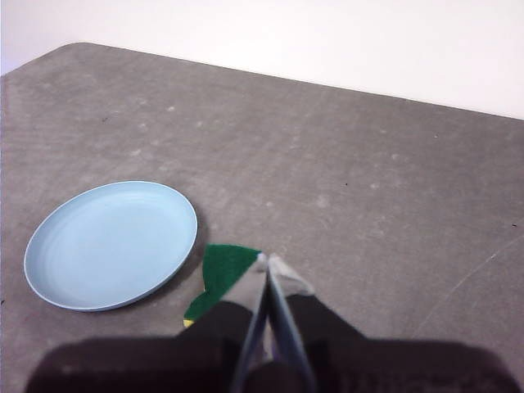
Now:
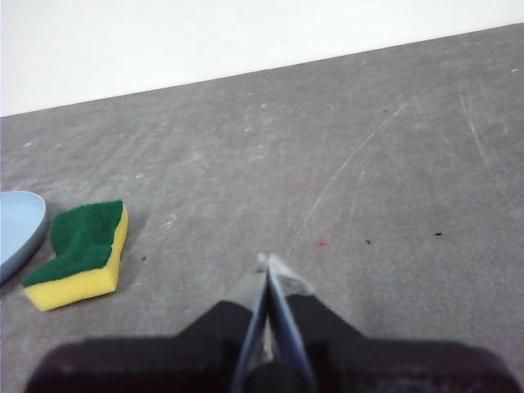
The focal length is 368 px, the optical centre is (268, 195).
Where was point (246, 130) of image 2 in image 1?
[372, 187]
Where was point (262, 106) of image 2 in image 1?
[393, 156]
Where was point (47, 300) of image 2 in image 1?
hidden
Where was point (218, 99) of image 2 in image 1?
[350, 125]
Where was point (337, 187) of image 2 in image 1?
[446, 310]
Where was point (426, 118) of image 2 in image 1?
out of view
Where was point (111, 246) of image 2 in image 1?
hidden
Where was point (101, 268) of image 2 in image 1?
hidden
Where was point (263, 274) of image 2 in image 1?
on the gripper
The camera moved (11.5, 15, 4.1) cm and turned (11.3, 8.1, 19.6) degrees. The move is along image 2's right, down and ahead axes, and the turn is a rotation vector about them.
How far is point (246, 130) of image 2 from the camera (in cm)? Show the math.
In image 1: (372, 187)
Lens distortion: small
Without the rotation = (372, 187) rotated by (-11.3, -8.1, -19.6) degrees = (323, 233)
Shift in y = 233 - 130 = 103 px
Pixels from centre = 233 - 195 = 38 px
Depth = (focal length * move down - pixels from centre * move ahead) / shift = (368 * 15 - 38 * 4.1) / 103 = (5520 - 155.8) / 103 = 5364.2 / 103 = 52.1 cm
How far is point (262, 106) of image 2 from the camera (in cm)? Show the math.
In image 1: (393, 156)
Lens distortion: small
Without the rotation = (393, 156) rotated by (-11.3, -8.1, -19.6) degrees = (330, 198)
Shift in y = 198 - 106 = 92 px
Pixels from centre = 198 - 195 = 3 px
Depth = (focal length * move down - pixels from centre * move ahead) / shift = (368 * 15 - 3 * 4.1) / 92 = (5520 - 12.3) / 92 = 5507.7 / 92 = 59.9 cm
